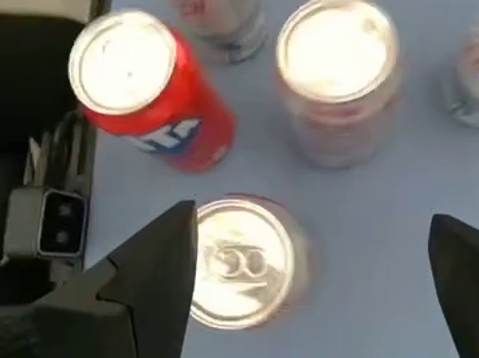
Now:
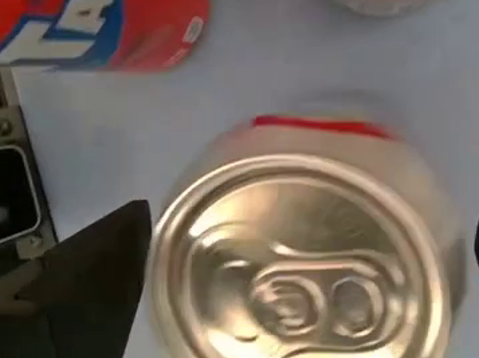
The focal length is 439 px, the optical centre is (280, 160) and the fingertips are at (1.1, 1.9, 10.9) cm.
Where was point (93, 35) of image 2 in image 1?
[181, 138]
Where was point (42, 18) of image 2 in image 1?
[170, 125]
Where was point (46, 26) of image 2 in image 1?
[169, 129]
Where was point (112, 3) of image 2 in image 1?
[194, 127]
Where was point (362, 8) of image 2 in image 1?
[315, 159]
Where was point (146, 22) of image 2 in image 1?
[203, 140]
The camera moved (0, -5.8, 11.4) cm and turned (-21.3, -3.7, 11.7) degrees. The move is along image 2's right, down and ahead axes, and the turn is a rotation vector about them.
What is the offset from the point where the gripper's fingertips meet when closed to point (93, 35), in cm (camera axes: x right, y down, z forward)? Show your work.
Match in image 1: (181, 138)
Lens distortion: small
With the camera's turn undone = (181, 138) rotated by (21.3, 3.7, -11.7) degrees = (183, -14)
Disparity in x = 183 - 93 = 90 px
Pixels from centre = 183 - 280 = -97 px
Depth = (focal length * move right - pixels from centre * move ahead) / disparity = (439 * 0 - (-97) * 11.4) / 90 = (0 - (-1105.8)) / 90 = 1105.8 / 90 = 12.3 cm
Right of the camera = (x - centre x) * depth / focal length = (93 - 280) * 12.3 / 439 = -5.2 cm
Down from the camera = (y - centre y) * depth / focal length = (35 - 160) * 12.3 / 439 = -3.5 cm
Offset = (right, down, depth) - fingertips = (-5.2, -3.5, 12.3) - (1.1, 1.9, 10.9) = (-6.3, -5.4, 1.4) cm
Between the fingers? no
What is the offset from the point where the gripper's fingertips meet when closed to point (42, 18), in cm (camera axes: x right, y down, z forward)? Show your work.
Match in image 1: (170, 125)
Lens distortion: small
With the camera's turn undone = (170, 125) rotated by (21.3, 3.7, -11.7) degrees = (168, -26)
Disparity in x = 168 - 42 = 126 px
Pixels from centre = 168 - 280 = -112 px
Depth = (focal length * move right - pixels from centre * move ahead) / disparity = (439 * 0 - (-112) * 11.4) / 126 = (0 - (-1276.8)) / 126 = 1276.8 / 126 = 10.1 cm
Right of the camera = (x - centre x) * depth / focal length = (42 - 280) * 10.1 / 439 = -5.5 cm
Down from the camera = (y - centre y) * depth / focal length = (18 - 160) * 10.1 / 439 = -3.3 cm
Offset = (right, down, depth) - fingertips = (-5.5, -3.3, 10.1) - (1.1, 1.9, 10.9) = (-6.6, -5.2, -0.8) cm
Between the fingers? no
